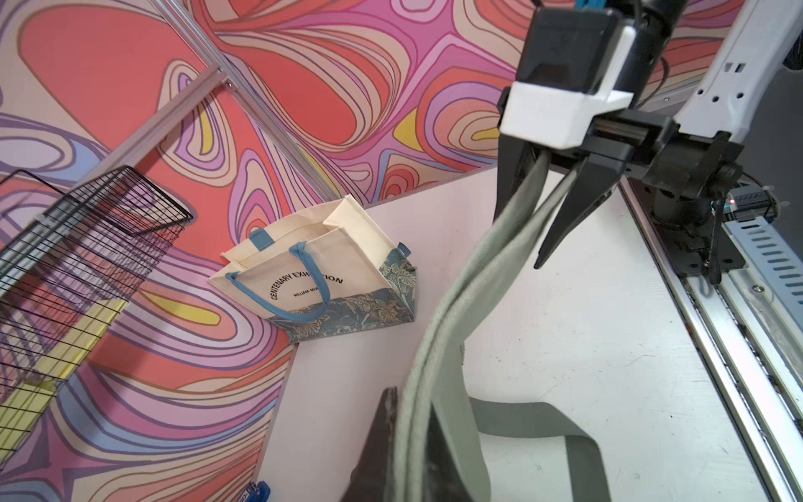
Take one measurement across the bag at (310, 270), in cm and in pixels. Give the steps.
Real size ≈ 27.7 cm
Edges: (299, 210), (324, 336)
Size in the image = sqrt((324 - 299)^2 + (336 - 210)^2) = 128 px
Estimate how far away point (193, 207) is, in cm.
57.0
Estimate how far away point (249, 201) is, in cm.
68.2
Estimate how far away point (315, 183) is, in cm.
88.3
